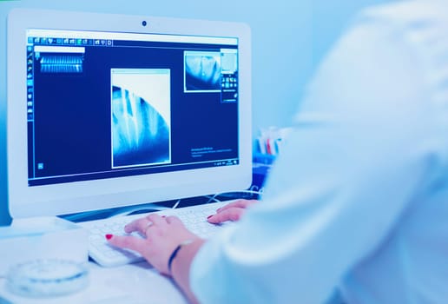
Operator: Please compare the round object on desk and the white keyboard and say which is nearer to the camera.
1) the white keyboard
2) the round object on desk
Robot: 2
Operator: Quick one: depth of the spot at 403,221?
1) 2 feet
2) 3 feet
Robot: 2
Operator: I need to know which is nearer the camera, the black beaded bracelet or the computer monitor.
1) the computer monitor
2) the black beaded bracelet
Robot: 2
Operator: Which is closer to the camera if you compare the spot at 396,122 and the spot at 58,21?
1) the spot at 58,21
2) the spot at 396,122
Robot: 2
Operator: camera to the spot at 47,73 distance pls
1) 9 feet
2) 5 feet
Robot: 2
